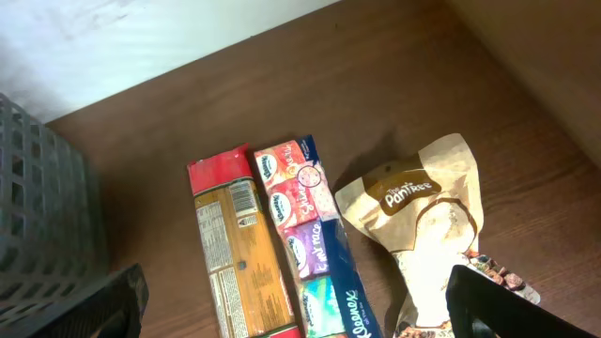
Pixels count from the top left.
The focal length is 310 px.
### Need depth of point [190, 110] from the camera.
491 millimetres

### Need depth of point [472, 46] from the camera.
454 millimetres

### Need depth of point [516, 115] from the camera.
397 millimetres

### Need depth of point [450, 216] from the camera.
310 millimetres

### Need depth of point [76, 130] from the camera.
516 millimetres

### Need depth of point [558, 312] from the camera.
304 millimetres

